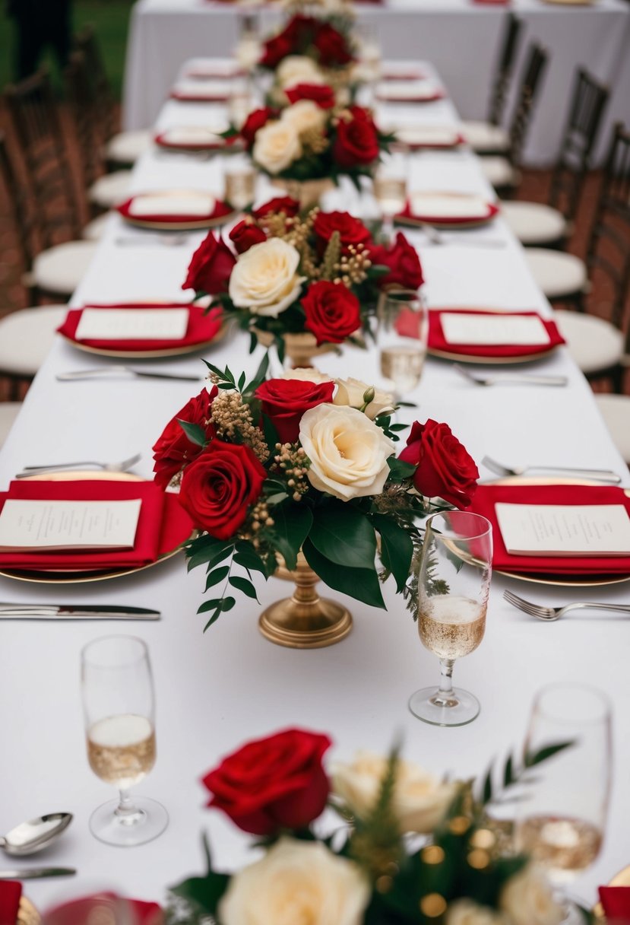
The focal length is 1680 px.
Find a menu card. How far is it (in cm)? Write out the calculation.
Location: (493, 329)
Endpoints: (441, 326), (548, 333)
Span in pixels = sqrt((548 - 441)^2 + (333 - 326)^2) = 107 px
Real span: about 15.8 cm
Depth = focal length * real span / span in pixels = 1680 * 15.8 / 107 = 248.1 cm
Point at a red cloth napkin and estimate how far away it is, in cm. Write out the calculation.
Location: (191, 338)
Endpoints: (57, 330), (220, 325)
Span in pixels = sqrt((220 - 57)^2 + (330 - 325)^2) = 163 px
Real span: about 24.0 cm
Depth = focal length * real span / span in pixels = 1680 * 24.0 / 163 = 247.4 cm
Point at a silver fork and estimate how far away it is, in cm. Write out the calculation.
Location: (557, 469)
Endpoints: (481, 463), (620, 476)
Span in pixels = sqrt((620 - 481)^2 + (476 - 463)^2) = 140 px
Real span: about 17.4 cm
Depth = focal length * real span / span in pixels = 1680 * 17.4 / 140 = 208.8 cm
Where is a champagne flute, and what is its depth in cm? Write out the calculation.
Location: (452, 608)
Endpoints: (442, 725), (459, 510)
Span in pixels = sqrt((459 - 442)^2 + (725 - 510)^2) = 216 px
Real span: about 22.0 cm
Depth = focal length * real span / span in pixels = 1680 * 22.0 / 216 = 171.1 cm
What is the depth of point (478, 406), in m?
2.30
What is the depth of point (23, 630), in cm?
183.0
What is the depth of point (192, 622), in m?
1.85
